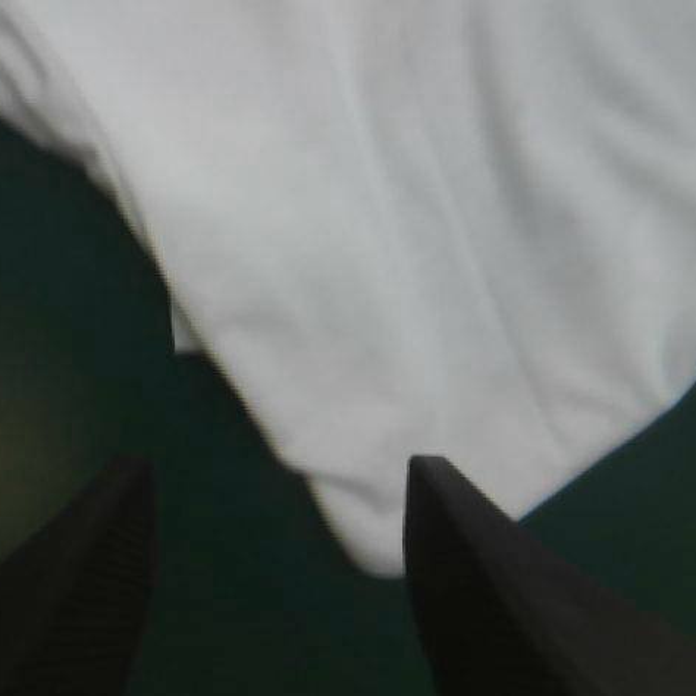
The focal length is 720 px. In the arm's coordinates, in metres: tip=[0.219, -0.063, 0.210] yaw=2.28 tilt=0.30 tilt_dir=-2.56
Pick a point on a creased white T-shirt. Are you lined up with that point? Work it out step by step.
Creased white T-shirt: at (445, 226)
Spot straight below the gripper: (267, 387)
Offset right in the image ≈ 0.063 m
Offset up in the image ≈ 0.052 m
Image right, in the arm's axes = (cos(yaw), sin(yaw)) = (cos(2.28), sin(2.28)) = (-0.651, 0.759)
Image up, in the arm's axes = (-sin(yaw), cos(yaw)) = (-0.759, -0.651)
Move = offset right × image right + offset up × image up = 0.063 × (-0.651, 0.759) + 0.052 × (-0.759, -0.651) = (-0.080, 0.014) m
Goal = tip + move = (0.219, -0.063) + (-0.080, 0.014) = (0.139, -0.049) m
Length of the move = √((-0.080)² + 0.014²) = 0.081 m
Lined up (within 0.02 m)? 0.081 ≥ 0.02, so no
